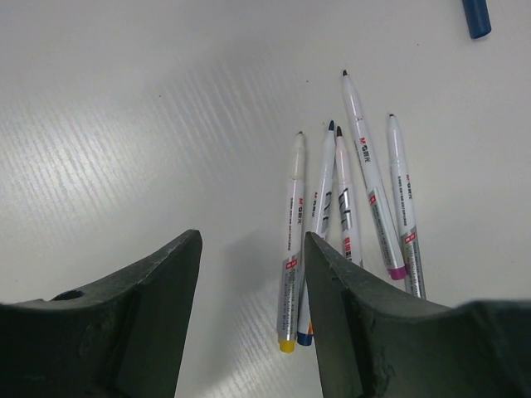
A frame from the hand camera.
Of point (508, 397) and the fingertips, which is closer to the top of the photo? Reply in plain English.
The fingertips are nearer the top of the photo than point (508, 397).

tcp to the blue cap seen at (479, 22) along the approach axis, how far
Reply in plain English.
Looks like 14.0 cm.

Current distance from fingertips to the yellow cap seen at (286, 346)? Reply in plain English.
Looks like 7.8 cm.

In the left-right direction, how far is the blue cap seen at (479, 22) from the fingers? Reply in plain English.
13.5 cm to the right or so.

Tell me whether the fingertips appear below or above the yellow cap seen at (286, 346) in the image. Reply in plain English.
The fingertips appear above the yellow cap seen at (286, 346) in the image.

